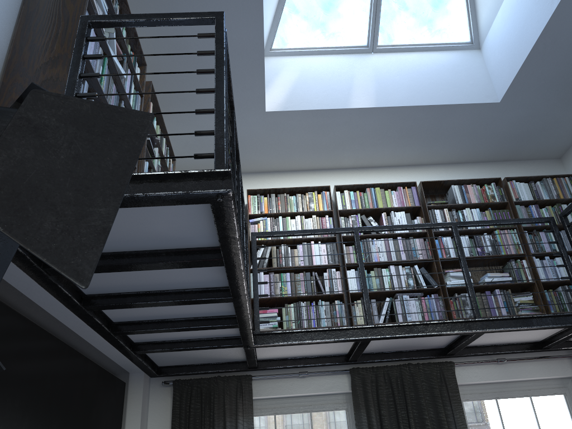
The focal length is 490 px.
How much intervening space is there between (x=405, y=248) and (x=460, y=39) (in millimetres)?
2201

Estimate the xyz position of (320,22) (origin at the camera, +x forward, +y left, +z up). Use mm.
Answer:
(4834, -341, 1680)

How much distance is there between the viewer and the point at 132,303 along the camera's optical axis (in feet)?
8.70

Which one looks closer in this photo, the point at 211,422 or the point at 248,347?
the point at 248,347

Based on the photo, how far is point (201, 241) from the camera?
218 centimetres

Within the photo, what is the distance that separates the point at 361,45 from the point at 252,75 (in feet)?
4.64

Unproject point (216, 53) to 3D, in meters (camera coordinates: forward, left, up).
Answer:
(2.03, 0.29, 0.58)

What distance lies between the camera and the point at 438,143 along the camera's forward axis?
5.23 m

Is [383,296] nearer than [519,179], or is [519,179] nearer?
[383,296]

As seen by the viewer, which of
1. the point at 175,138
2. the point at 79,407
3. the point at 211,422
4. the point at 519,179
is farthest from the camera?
the point at 519,179

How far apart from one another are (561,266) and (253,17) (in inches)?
123

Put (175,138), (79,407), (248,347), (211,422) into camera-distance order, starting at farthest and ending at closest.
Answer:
(175,138), (211,422), (248,347), (79,407)

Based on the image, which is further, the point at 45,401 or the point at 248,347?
the point at 248,347

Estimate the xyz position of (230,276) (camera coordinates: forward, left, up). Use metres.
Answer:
(2.37, 0.26, -0.39)

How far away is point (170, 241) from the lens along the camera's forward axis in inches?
85.1

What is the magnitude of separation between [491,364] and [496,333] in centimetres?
54

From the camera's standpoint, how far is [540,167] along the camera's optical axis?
5.59m

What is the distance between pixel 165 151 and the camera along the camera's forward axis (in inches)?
161

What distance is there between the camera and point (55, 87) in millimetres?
2010

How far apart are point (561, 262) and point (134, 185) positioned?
174 inches

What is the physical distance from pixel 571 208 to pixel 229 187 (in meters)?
3.40

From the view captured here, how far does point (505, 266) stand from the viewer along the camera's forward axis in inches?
188

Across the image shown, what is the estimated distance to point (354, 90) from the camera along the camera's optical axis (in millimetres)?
4734
